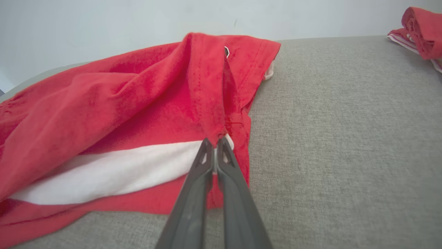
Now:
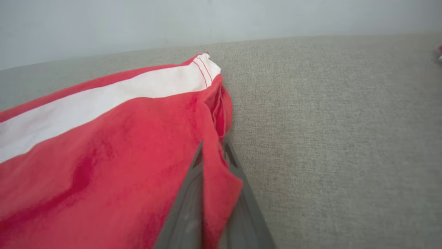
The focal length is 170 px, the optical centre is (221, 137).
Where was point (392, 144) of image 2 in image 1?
[341, 65]
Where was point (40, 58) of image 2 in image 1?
[87, 60]
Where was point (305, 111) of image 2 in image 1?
[294, 58]
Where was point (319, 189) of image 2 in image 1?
[302, 79]
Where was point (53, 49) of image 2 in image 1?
[101, 53]
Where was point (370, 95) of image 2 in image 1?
[330, 52]
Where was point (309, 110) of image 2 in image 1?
[296, 57]
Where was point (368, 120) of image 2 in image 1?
[329, 59]
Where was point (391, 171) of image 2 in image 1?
[340, 72]
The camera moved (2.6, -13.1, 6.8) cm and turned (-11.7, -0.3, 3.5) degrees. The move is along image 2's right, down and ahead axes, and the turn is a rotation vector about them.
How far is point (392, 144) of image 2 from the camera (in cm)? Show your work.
In image 1: (341, 65)
Lens distortion: too large to triangulate
Depth ~ 10.1 cm
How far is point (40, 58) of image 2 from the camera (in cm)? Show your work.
In image 1: (87, 60)
Lens distortion: too large to triangulate
Depth ~ 45.2 cm
